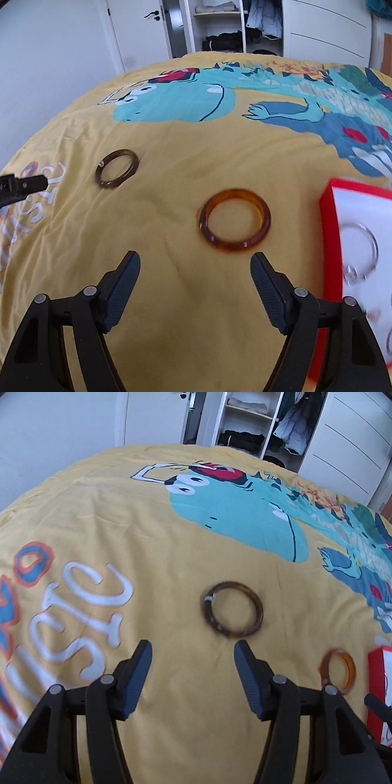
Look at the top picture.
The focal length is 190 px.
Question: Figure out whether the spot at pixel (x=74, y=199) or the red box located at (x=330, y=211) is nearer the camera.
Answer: The red box located at (x=330, y=211).

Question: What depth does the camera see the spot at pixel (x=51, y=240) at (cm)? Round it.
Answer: 20 cm.

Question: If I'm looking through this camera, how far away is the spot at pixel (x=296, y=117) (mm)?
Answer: 301 mm.

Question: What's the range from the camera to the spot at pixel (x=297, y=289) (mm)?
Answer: 70 mm.

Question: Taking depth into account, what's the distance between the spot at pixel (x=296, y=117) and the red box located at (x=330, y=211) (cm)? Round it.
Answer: 23 cm.

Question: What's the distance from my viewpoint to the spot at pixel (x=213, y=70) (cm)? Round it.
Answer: 54 cm.

